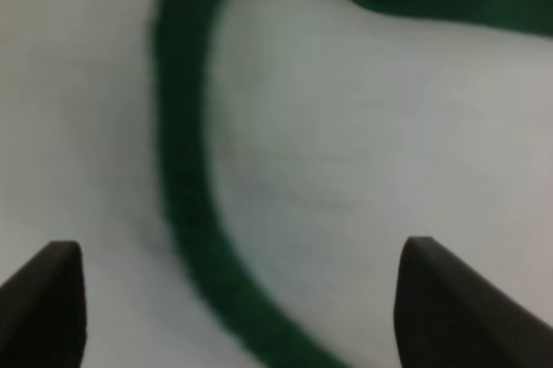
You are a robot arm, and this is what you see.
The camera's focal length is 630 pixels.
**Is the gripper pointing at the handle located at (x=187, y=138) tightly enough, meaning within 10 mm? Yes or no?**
No.

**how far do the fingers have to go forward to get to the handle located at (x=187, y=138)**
108 mm.

